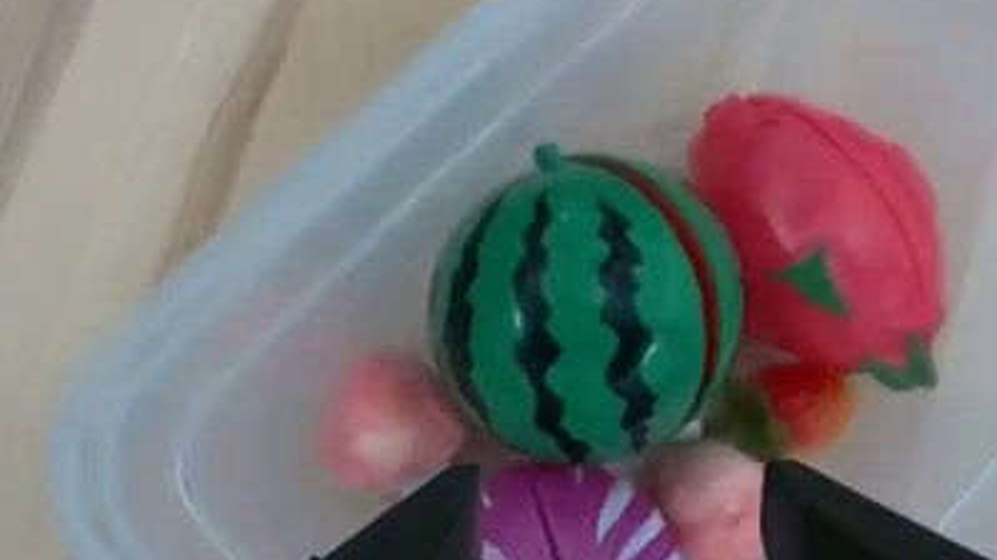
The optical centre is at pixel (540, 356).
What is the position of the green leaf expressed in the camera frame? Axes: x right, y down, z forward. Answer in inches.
[2.2, -0.6, 6.4]

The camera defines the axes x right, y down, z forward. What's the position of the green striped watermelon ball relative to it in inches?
[0.3, -0.2, 5.5]

